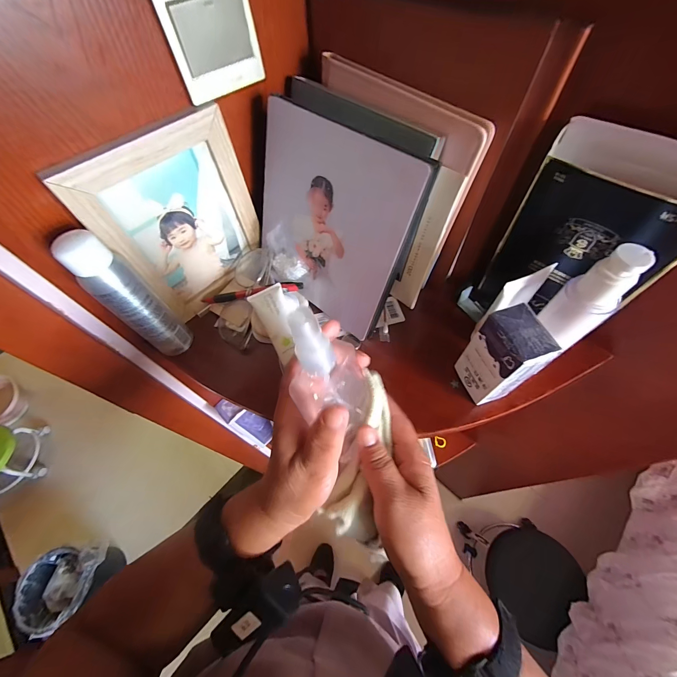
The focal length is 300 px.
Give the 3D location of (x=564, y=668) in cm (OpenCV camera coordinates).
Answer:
(58.1, 84.9, 76.3)

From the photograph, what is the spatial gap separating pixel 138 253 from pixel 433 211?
31.4cm

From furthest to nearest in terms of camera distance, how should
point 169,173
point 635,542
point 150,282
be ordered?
point 635,542
point 150,282
point 169,173

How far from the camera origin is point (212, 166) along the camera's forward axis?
1.060 feet

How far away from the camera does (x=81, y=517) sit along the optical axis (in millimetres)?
1201

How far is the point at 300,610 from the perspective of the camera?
29.3cm

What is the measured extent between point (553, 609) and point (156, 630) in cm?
115.6

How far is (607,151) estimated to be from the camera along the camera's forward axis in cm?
23.0

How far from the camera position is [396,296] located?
401mm

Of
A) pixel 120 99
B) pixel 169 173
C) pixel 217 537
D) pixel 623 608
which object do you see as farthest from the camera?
pixel 623 608

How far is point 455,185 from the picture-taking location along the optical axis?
0.278 metres

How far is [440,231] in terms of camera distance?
308 millimetres

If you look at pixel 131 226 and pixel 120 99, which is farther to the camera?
pixel 131 226

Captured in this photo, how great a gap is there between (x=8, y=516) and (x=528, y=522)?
2044 millimetres

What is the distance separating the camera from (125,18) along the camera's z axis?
22.9cm

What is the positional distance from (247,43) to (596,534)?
58.12 inches

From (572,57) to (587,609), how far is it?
1.243 m

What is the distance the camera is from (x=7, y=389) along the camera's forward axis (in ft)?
4.516

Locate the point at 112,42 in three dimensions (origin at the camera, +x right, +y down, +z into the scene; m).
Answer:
(-0.176, -0.230, 0.231)

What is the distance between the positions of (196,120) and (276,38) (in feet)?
0.419

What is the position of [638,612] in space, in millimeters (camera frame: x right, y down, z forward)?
(733, 669, 724)

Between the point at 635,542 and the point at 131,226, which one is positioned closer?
the point at 131,226

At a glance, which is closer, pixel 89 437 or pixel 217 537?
pixel 217 537
